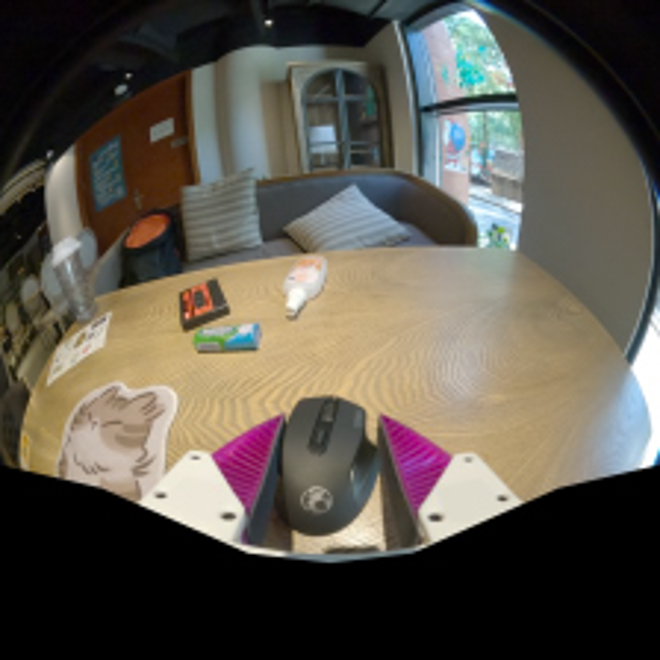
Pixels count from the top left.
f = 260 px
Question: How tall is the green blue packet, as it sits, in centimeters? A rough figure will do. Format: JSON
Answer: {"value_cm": 2}

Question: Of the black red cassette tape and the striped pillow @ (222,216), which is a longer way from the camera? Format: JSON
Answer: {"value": "striped pillow"}

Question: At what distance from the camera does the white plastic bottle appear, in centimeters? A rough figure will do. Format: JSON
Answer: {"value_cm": 39}

